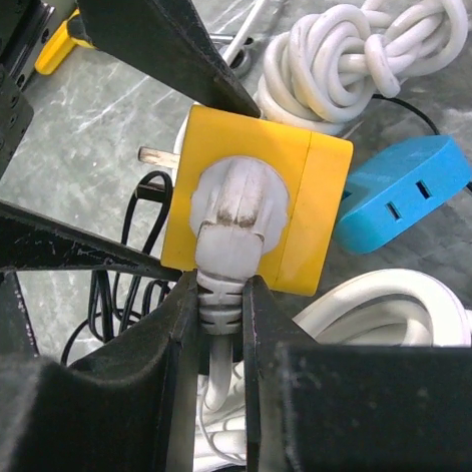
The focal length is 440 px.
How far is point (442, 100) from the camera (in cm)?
21.5
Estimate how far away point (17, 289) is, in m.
0.361
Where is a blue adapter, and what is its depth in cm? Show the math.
Pixel: (417, 173)
Edges: (334, 232), (457, 145)
Size in pixels = sqrt((457 - 334)**2 + (232 - 145)**2) = 151 px
Actual size ~ 5.3 cm
Depth = focal length * actual size / size in pixels = 440 * 5.3 / 151 = 15.4 cm
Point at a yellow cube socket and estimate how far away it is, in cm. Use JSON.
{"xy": [308, 155], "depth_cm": 15.1}
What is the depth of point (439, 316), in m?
0.116
